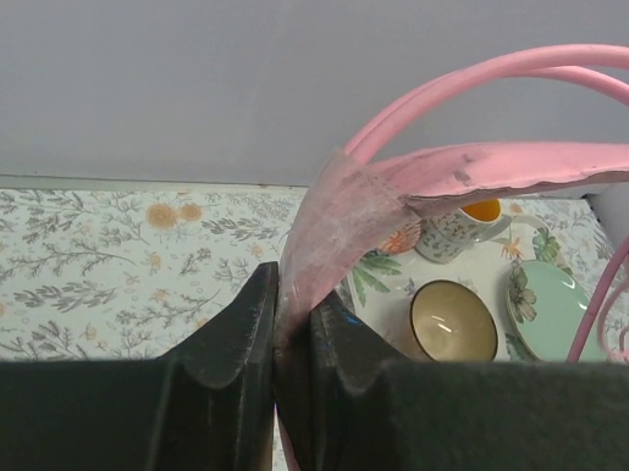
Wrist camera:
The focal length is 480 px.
pixel (x=569, y=38) distance to camera ... 61.3 cm
pixel (x=473, y=28) z distance from camera ... 56.5 cm
measured depth of pixel (x=145, y=227) ... 62.1 cm
pixel (x=569, y=38) to pixel (x=145, y=227) dist ... 60.1 cm
